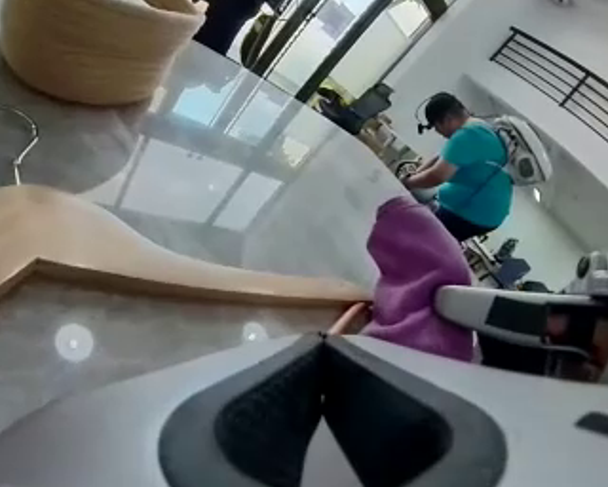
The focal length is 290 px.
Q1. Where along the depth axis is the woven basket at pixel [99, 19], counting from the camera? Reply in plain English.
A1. Along the camera's viewing axis, the woven basket at pixel [99, 19] is 125 millimeters out.

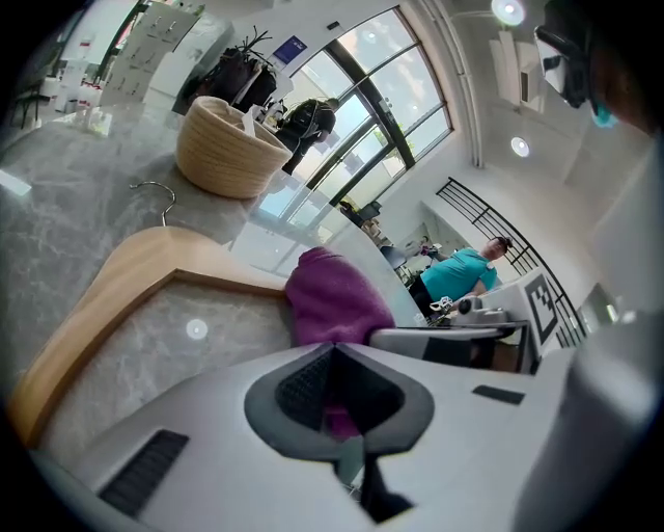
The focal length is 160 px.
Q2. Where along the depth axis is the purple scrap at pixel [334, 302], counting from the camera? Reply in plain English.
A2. Along the camera's viewing axis, the purple scrap at pixel [334, 302] is 134 millimeters out.

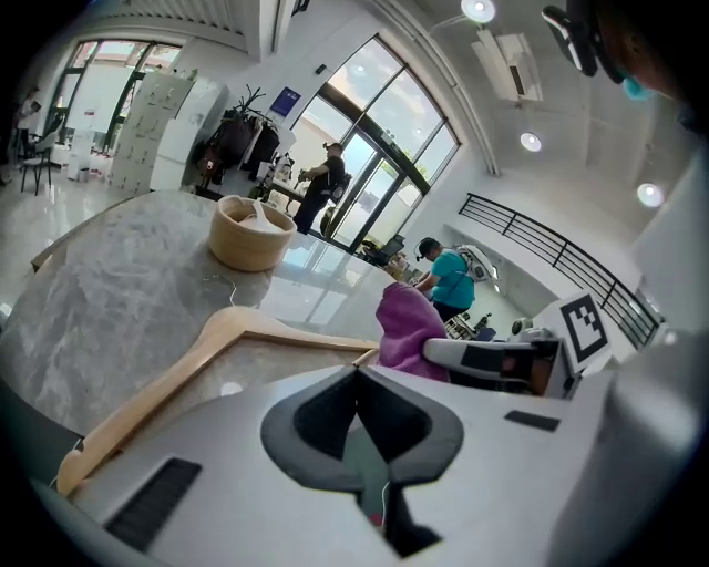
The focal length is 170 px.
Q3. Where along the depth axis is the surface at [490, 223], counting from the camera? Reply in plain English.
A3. Along the camera's viewing axis, the surface at [490, 223] is 3699 millimeters out.

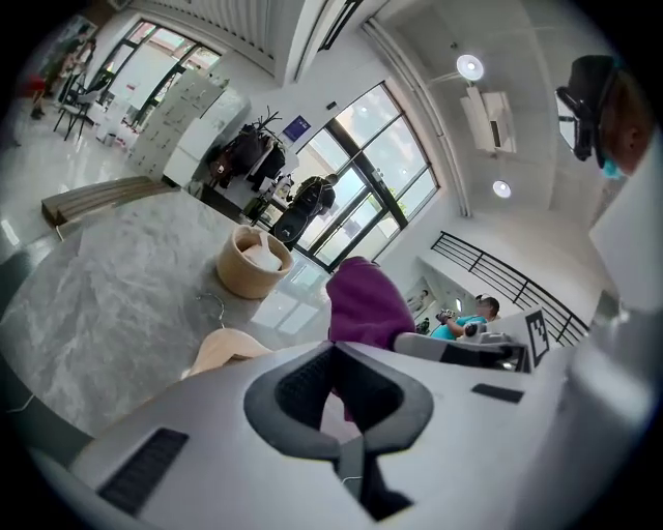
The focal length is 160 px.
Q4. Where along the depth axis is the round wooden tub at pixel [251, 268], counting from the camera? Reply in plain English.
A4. Along the camera's viewing axis, the round wooden tub at pixel [251, 268] is 270 millimeters out.

